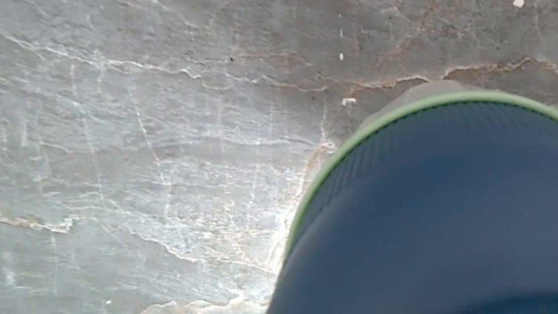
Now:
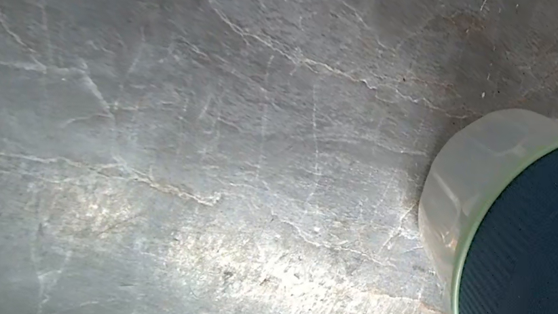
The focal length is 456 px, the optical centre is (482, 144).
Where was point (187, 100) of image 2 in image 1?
[3, 129]
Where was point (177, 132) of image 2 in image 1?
[6, 164]
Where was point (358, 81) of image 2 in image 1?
[177, 73]
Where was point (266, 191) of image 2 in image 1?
[116, 210]
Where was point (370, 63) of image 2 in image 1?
[184, 49]
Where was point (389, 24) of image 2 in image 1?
out of view
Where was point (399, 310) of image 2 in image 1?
out of view
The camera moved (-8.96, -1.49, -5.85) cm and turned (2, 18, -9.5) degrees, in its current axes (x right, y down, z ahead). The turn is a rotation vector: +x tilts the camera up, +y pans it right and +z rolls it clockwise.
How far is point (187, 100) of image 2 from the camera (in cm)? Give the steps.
In image 1: (3, 129)
Lens distortion: small
With the camera's turn undone = (3, 129) rotated by (-2, -18, 9.5) degrees = (-448, 0)
Disparity in x = -448 − 187 = -635 px
Pixels from centre = -448 − 482 = -930 px
Depth = (focal length × move right − pixels from centre × move ahead) ÷ disparity = (456 × (-8.96) − (-930) × (-5.85)) ÷ (-635) = (-4085.76 − 5440.5) ÷ (-635) = -9526.26 ÷ (-635) = 15.0 cm
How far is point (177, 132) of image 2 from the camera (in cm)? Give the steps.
In image 1: (6, 164)
Lens distortion: small
With the camera's turn undone = (6, 164) rotated by (-2, -18, 9.5) degrees = (-456, 55)
Disparity in x = -456 − 177 = -633 px
Pixels from centre = -456 − 482 = -938 px
Depth = (focal length × move right − pixels from centre × move ahead) ÷ disparity = (456 × (-8.96) − (-938) × (-5.85)) ÷ (-633) = (-4085.76 − 5487.3) ÷ (-633) = -9573.06 ÷ (-633) = 15.1 cm
